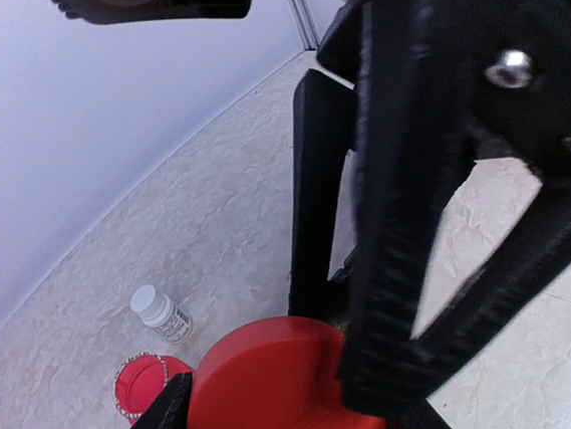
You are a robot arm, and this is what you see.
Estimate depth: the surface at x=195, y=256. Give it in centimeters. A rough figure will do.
39 cm from the camera.
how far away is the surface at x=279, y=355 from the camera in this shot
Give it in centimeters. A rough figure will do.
Roughly 7 cm.
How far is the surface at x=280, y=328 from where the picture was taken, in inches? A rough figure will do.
Roughly 3 in from the viewpoint.
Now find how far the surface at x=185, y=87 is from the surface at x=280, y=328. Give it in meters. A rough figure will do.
It comes to 0.63 m.
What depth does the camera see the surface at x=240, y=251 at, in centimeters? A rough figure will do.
Somewhere near 37 cm.
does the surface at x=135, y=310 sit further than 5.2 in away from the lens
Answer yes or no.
Yes.
